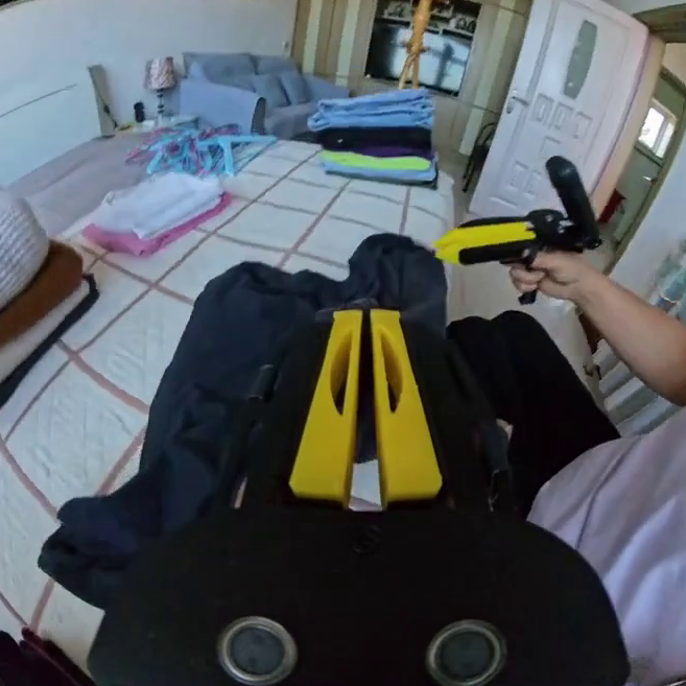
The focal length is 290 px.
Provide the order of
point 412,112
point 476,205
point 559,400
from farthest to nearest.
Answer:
point 476,205 → point 412,112 → point 559,400

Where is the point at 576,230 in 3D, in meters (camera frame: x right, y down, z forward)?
(0.280, -0.129, 0.265)

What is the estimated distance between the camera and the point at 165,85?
1.541 m

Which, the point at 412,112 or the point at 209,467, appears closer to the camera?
the point at 209,467

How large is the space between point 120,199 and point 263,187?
0.437 m

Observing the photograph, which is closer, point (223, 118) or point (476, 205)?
point (223, 118)

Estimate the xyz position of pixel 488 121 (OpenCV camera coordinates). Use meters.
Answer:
(1.877, -2.817, 2.804)

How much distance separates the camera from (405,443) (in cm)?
7.3

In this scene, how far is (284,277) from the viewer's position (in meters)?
0.526

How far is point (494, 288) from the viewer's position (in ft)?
5.893

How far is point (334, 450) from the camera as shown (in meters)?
0.073

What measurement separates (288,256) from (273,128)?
2.166m

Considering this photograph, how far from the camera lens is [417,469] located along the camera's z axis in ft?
0.222

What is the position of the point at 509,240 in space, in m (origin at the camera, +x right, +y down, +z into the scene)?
(0.186, -0.111, 0.282)

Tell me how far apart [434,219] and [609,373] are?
121.0 centimetres

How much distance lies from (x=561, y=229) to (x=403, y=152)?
2.596 feet

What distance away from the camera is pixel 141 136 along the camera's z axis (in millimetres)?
1239

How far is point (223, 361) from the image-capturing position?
41.7 cm

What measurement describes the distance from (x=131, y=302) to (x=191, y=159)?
75.5cm

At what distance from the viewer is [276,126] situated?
2.028 meters

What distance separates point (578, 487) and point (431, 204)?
0.883 meters

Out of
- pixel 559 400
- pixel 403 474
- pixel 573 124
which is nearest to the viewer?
pixel 403 474

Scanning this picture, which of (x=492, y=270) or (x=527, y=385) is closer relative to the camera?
(x=527, y=385)
